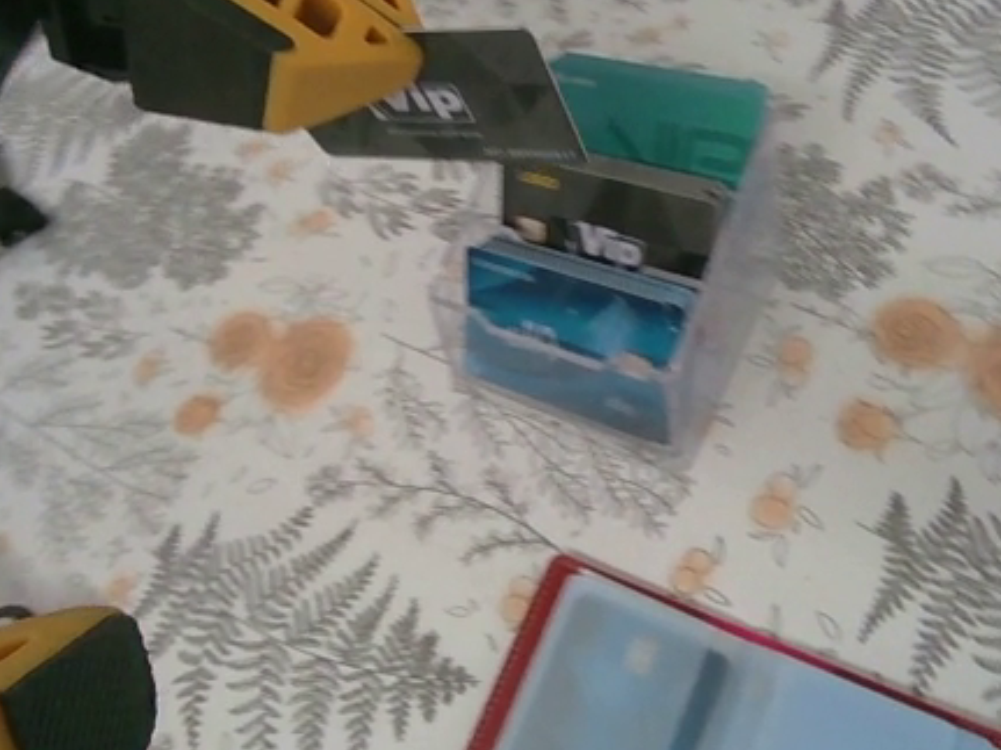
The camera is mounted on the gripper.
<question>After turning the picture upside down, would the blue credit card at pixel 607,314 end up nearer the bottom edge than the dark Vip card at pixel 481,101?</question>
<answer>no</answer>
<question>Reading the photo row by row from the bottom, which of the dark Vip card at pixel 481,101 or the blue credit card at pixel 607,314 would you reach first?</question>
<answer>the blue credit card</answer>
